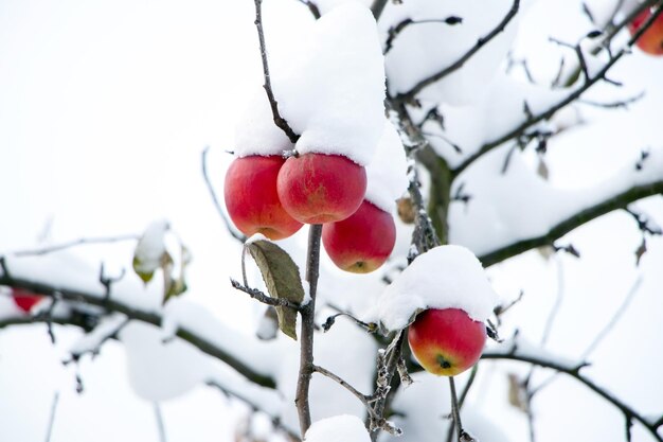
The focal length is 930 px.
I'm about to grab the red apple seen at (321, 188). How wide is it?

Somewhere near 6.9 centimeters.

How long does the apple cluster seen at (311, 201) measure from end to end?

About 14.9 centimeters.

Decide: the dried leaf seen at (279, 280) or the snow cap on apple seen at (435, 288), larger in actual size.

Going with the snow cap on apple.

